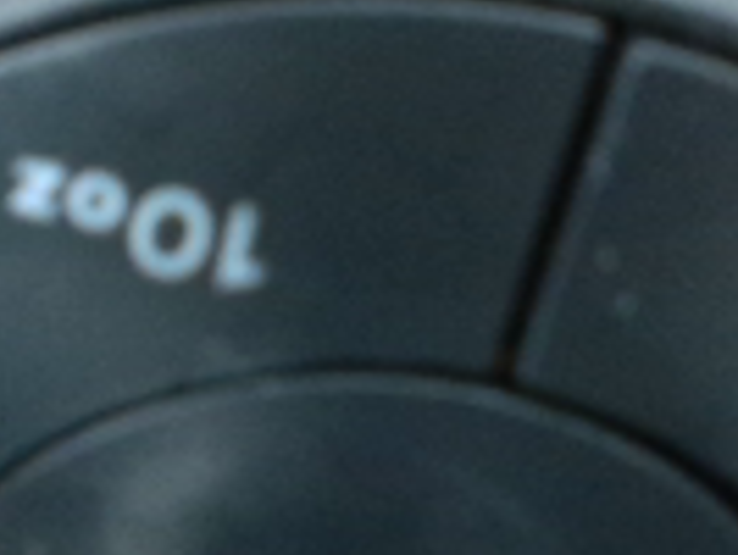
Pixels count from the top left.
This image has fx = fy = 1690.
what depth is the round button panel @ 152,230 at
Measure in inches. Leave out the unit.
2.2
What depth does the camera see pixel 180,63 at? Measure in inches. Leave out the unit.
2.1
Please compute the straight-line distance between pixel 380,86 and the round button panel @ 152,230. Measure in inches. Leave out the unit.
0.3
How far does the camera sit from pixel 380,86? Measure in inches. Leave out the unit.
2.1
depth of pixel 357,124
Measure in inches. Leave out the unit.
2.1
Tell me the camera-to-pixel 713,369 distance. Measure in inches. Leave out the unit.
2.3
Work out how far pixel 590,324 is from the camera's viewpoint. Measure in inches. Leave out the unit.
2.2
